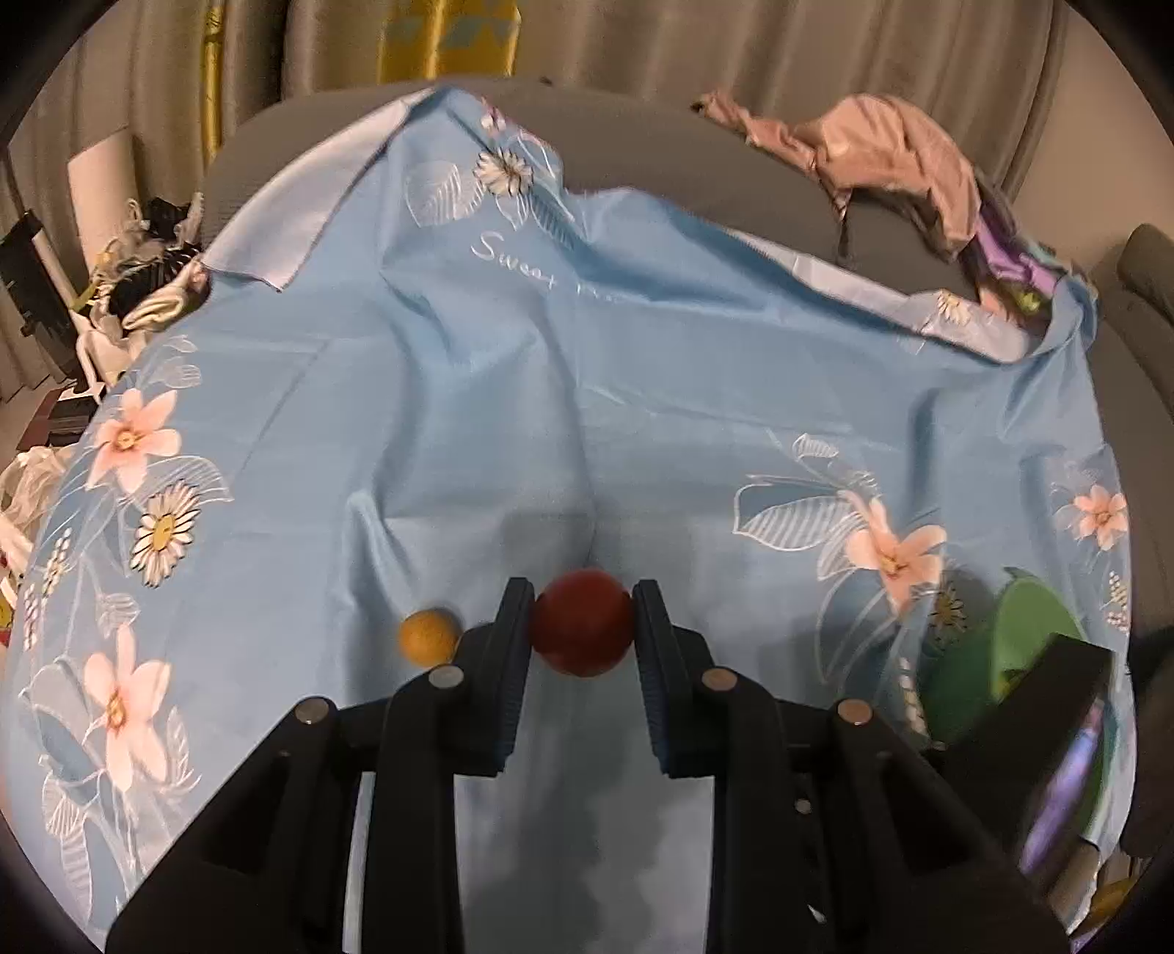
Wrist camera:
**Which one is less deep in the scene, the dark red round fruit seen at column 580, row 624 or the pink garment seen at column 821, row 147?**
Comparing the dark red round fruit seen at column 580, row 624 with the pink garment seen at column 821, row 147, the nearer to the camera is the dark red round fruit.

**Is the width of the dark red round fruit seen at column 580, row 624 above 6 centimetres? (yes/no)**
No.

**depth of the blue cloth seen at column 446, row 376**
Looking through the camera, the blue cloth seen at column 446, row 376 is about 29.4 centimetres away.

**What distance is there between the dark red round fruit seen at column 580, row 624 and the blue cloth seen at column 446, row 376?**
Measured point to point, the dark red round fruit seen at column 580, row 624 and the blue cloth seen at column 446, row 376 are 23.5 centimetres apart.

